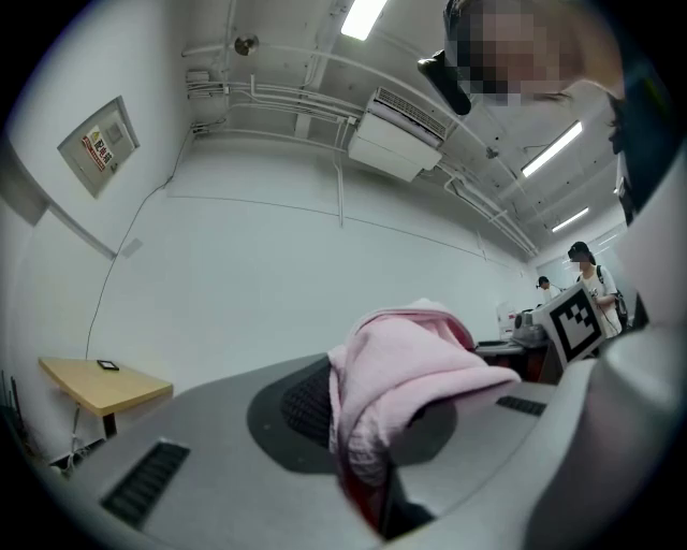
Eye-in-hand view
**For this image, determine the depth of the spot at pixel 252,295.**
Estimated at 0.97 m.

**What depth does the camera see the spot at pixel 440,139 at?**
Somewhere near 1.30 m.

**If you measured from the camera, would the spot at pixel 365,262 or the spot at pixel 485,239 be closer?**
Looks like the spot at pixel 365,262.

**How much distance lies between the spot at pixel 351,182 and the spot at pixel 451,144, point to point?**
It comes to 1.86 m.

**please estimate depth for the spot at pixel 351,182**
It's 1.68 m away.

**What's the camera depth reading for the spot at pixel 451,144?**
1.83 m or so.

